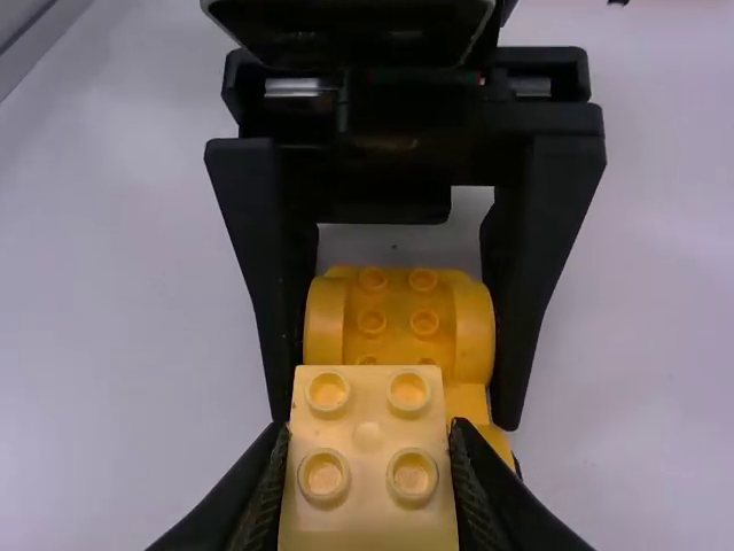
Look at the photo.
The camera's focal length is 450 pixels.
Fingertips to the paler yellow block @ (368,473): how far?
11 mm
